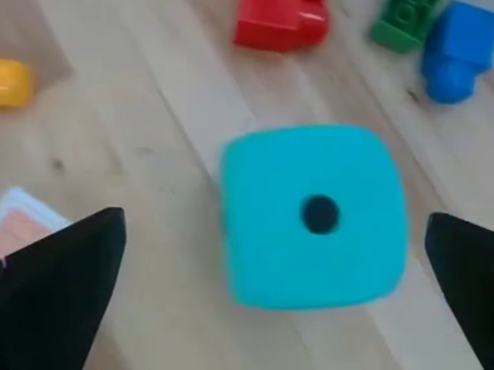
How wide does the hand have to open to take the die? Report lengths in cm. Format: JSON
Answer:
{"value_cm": 7.9}
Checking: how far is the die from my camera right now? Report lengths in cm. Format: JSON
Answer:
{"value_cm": 17.8}
